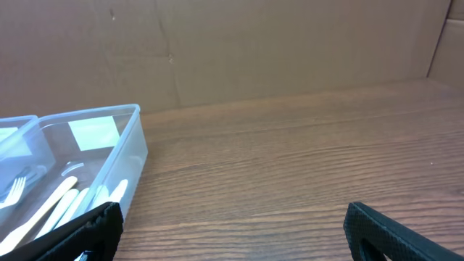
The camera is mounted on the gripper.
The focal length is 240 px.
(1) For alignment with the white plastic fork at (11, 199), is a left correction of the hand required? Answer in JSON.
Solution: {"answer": true}
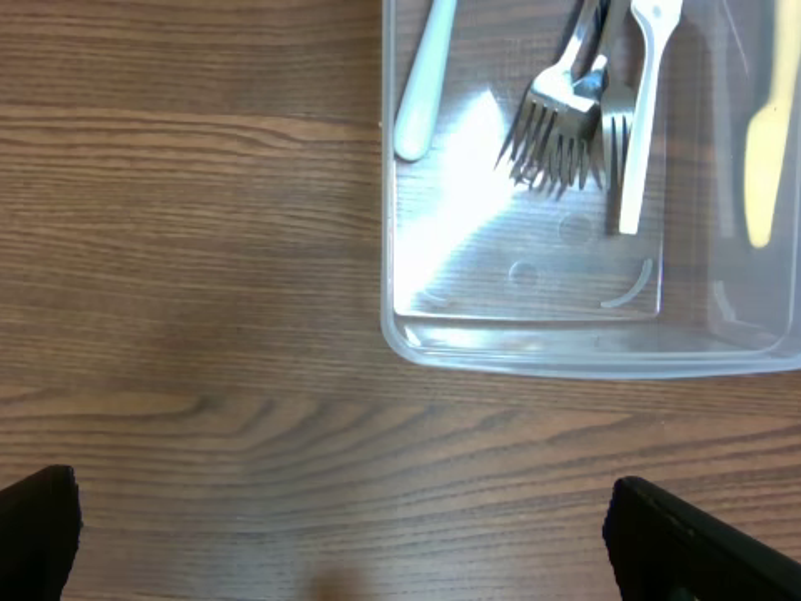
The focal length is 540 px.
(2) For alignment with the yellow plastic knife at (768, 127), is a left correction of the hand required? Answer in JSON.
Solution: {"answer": false}
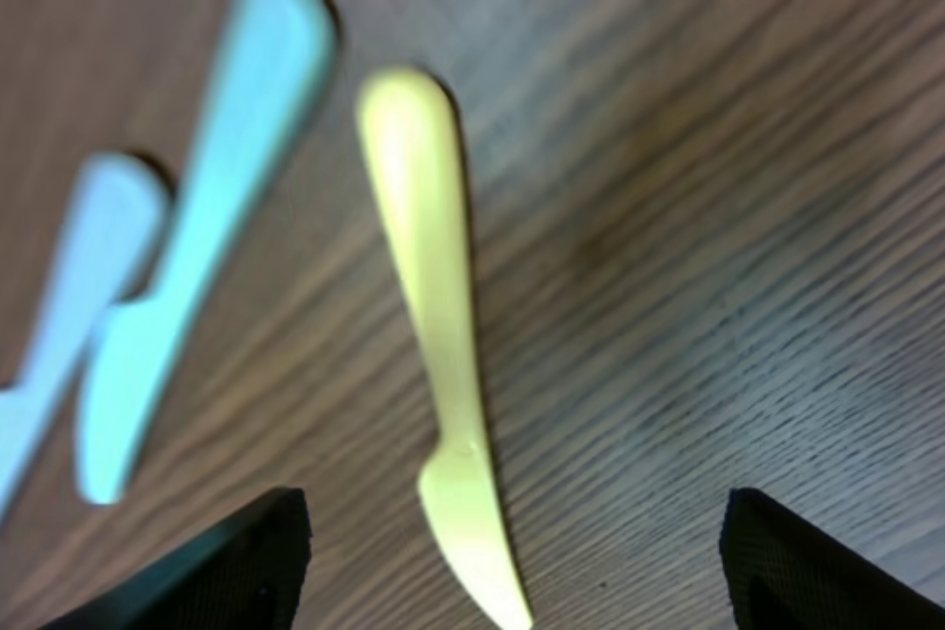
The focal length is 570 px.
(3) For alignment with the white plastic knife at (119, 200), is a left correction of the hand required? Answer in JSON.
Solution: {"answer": true}
